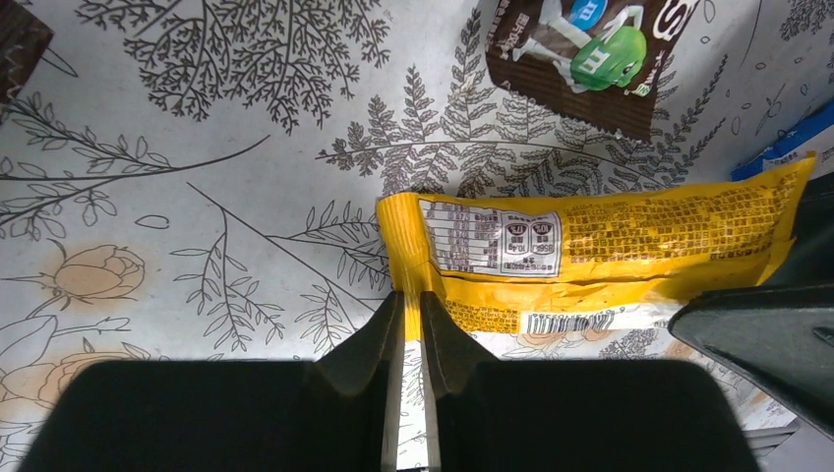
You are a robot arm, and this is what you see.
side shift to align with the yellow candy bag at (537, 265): Right: 3.8 centimeters.
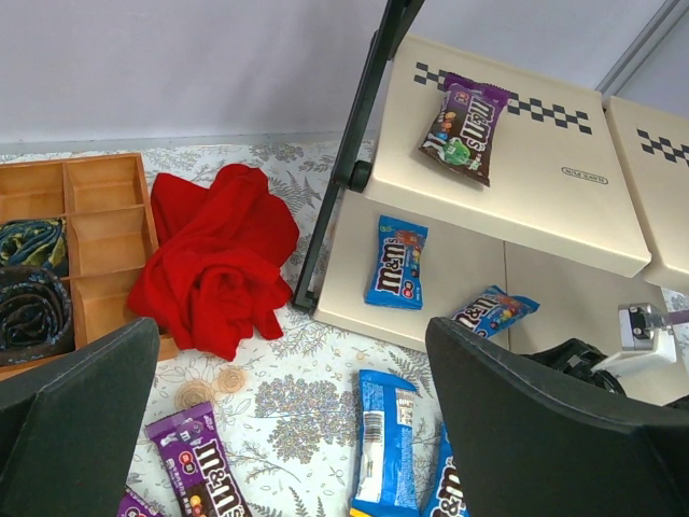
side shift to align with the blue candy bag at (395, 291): Right: 10.9 centimeters.
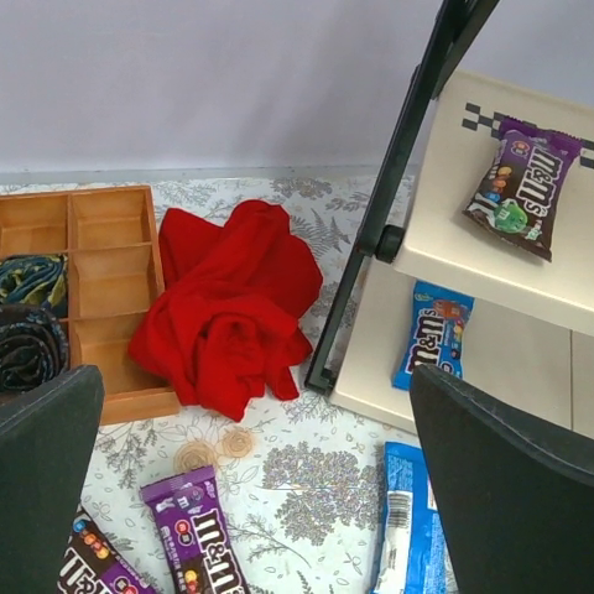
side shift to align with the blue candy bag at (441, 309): Right: 18.1 centimeters.
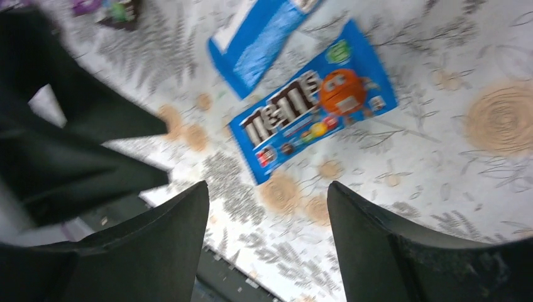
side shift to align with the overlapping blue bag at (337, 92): Right: 4.7 centimeters.
